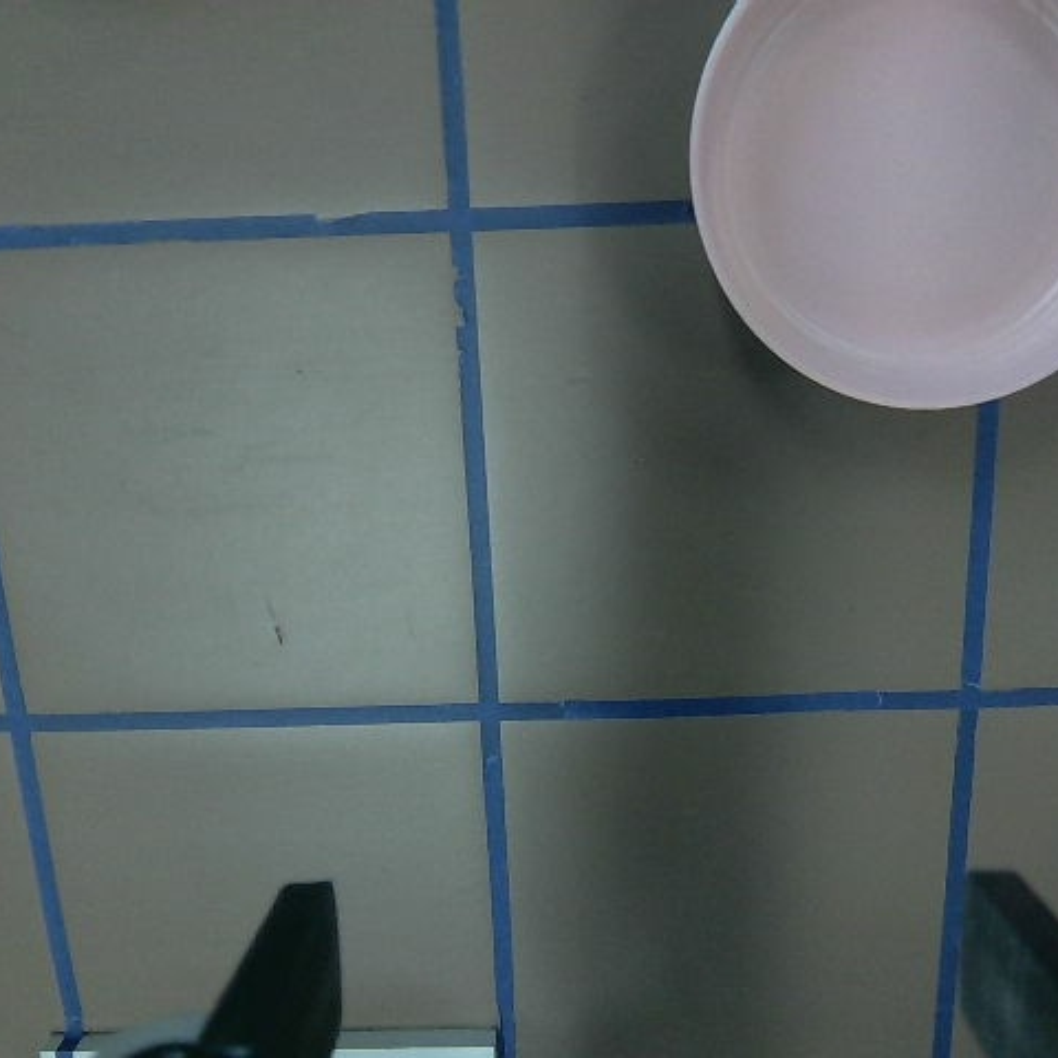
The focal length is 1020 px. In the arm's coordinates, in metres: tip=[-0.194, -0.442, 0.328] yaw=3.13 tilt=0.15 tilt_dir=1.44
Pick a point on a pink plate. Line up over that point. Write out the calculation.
Pink plate: pixel (937, 188)
Going straight down, the gripper lands at: (602, 471)
Offset right in the image ≈ 0.147 m
Offset up in the image ≈ 0.127 m
Image right, in the arm's axes = (cos(yaw), sin(yaw)) = (cos(3.13), sin(3.13)) = (-1.000, 0.012)
Image up, in the arm's axes = (-sin(yaw), cos(yaw)) = (-0.012, -1.000)
Move = offset right · image right + offset up · image up = 0.147 · (-1.000, 0.012) + 0.127 · (-0.012, -1.000) = (-0.149, -0.125) m
New position = tip + move = (-0.194, -0.442) + (-0.149, -0.125) = (-0.343, -0.567) m
Length of the move = √((-0.149)² + (-0.125)²) = 0.194 m
Lined up already (within 0.02 m)? 0.194 ≥ 0.02, so no
